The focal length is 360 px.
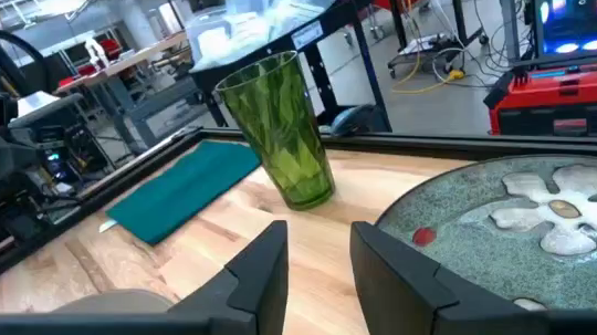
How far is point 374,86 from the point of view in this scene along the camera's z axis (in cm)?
205.4

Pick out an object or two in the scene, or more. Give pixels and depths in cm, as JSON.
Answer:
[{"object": "plate", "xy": [535, 231], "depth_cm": 25.5}]

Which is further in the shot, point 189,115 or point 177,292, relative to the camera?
point 189,115

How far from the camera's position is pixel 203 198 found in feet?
1.733

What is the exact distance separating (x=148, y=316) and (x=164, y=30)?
2.969 m

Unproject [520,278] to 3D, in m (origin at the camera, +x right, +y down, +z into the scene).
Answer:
(0.142, 0.071, 0.230)

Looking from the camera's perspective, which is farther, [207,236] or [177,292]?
[207,236]

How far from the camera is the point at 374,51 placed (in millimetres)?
3946

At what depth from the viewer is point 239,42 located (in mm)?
1471

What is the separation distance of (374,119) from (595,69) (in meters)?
1.242

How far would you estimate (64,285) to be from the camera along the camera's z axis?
0.464 metres

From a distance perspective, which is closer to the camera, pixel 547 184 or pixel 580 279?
pixel 580 279

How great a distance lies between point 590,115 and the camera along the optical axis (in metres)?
1.259

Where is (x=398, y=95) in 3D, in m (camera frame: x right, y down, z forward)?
(0.779, -0.560, 2.840)

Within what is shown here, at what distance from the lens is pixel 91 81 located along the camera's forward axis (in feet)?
7.534

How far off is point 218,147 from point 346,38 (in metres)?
3.356

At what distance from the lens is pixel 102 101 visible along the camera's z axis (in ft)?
8.328

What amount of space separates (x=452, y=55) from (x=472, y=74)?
1.138ft
